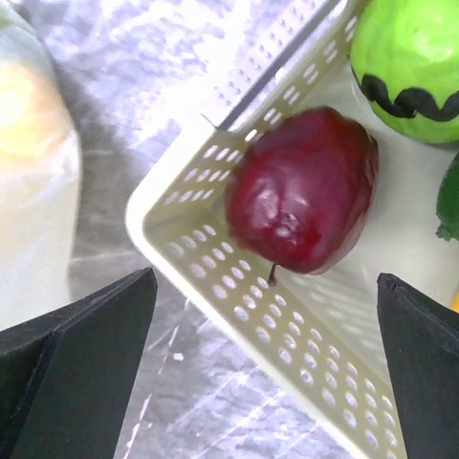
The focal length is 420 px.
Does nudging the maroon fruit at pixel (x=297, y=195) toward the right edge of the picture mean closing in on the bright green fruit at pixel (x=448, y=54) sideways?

yes

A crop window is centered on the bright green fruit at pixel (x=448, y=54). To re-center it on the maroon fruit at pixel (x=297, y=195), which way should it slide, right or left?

left

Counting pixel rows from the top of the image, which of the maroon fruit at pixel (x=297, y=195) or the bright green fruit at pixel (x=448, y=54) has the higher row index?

the maroon fruit

